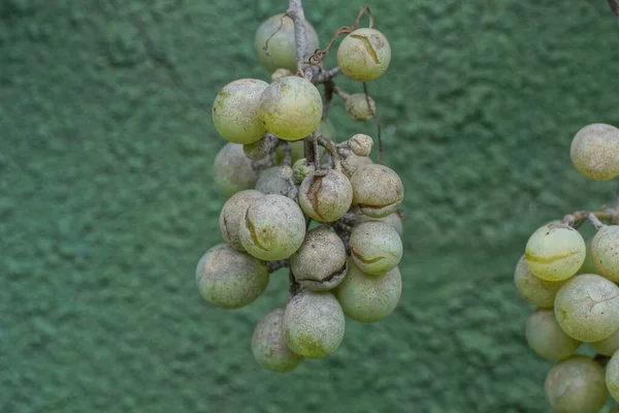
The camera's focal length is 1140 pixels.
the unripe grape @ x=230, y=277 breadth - 15 mm
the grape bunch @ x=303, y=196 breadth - 43 mm
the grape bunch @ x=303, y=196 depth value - 268 mm
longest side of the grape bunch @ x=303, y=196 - 87 mm
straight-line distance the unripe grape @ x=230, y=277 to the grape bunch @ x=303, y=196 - 32 mm
